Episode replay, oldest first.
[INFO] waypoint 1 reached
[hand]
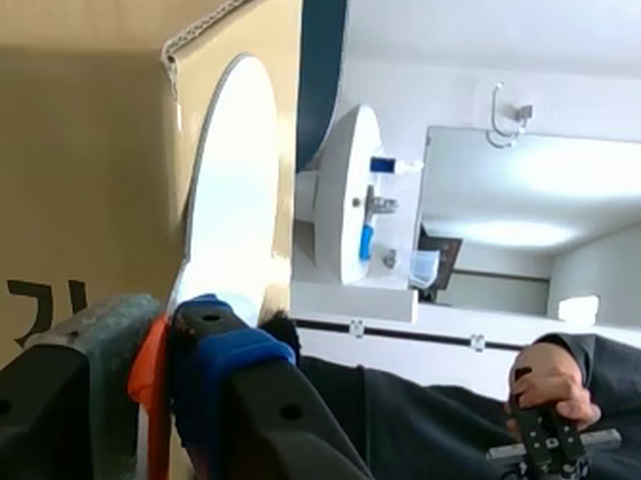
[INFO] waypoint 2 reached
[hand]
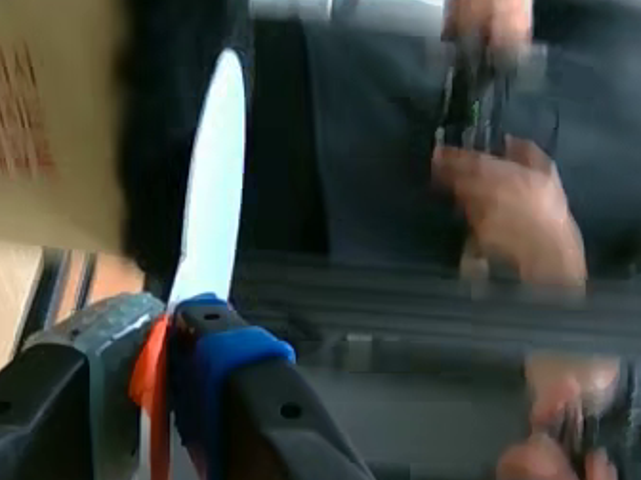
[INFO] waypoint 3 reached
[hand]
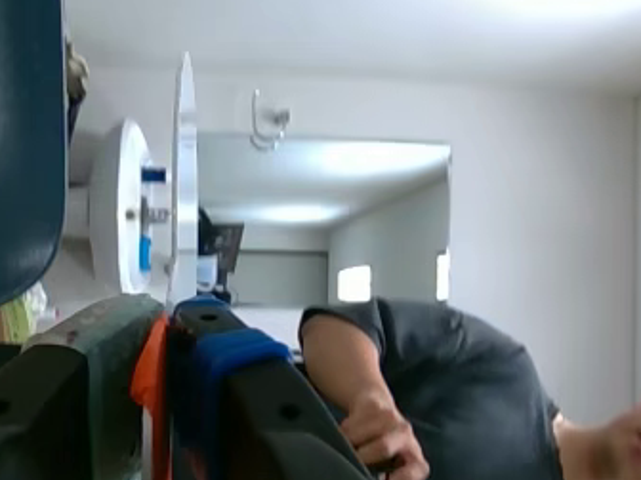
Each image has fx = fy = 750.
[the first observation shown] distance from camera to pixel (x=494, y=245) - 3.17 m
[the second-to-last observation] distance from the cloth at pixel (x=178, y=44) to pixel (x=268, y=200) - 0.79 m
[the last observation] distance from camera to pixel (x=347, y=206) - 3.07 m
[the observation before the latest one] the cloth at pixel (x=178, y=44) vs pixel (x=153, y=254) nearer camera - the cloth at pixel (x=178, y=44)
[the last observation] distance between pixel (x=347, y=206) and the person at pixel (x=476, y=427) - 2.04 m
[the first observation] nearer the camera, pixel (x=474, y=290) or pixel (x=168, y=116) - pixel (x=168, y=116)
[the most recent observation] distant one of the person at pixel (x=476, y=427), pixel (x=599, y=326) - pixel (x=599, y=326)
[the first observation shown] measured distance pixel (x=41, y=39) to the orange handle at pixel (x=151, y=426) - 0.06 m
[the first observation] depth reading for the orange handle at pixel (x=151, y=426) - 0.10 m
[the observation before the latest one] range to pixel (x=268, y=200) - 0.90 m
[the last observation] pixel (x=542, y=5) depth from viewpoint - 2.14 m
